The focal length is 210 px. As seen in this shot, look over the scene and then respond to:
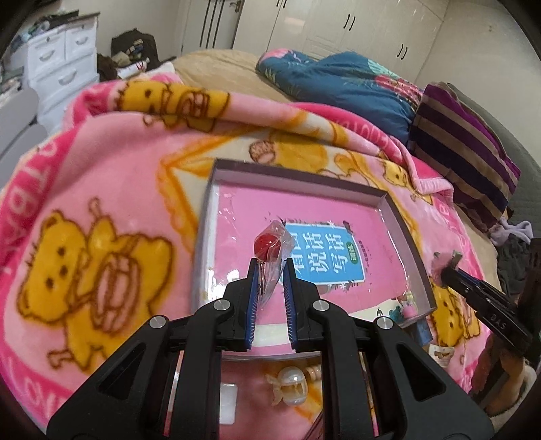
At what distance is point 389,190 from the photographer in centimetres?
40.6

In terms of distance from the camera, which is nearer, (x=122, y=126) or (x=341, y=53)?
(x=122, y=126)

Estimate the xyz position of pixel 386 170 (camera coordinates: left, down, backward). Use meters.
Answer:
(-0.285, -0.112, -0.444)

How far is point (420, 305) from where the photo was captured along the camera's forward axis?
0.232m

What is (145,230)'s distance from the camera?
0.681 ft

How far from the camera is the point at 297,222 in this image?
0.278m

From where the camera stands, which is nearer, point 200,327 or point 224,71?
point 200,327

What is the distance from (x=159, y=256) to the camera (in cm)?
19.7

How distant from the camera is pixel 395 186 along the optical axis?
0.421 meters

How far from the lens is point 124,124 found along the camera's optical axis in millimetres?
247

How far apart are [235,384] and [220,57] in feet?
4.281

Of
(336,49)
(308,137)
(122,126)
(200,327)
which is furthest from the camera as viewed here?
(336,49)

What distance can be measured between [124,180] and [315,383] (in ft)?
1.107

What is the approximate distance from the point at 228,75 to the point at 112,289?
80.0cm

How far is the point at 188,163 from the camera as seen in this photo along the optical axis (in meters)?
0.287

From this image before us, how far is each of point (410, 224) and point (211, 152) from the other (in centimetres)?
40.8

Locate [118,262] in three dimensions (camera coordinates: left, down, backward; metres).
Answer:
(0.161, 0.049, -0.173)
